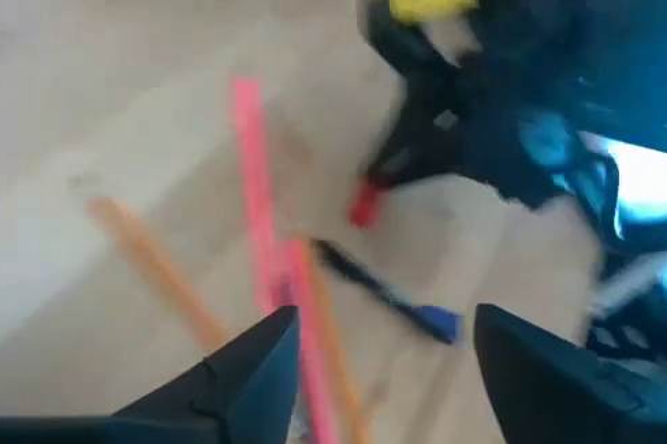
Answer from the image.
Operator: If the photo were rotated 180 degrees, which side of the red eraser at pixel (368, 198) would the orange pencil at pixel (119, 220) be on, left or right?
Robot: right
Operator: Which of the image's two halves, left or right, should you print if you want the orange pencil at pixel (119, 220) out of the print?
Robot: right
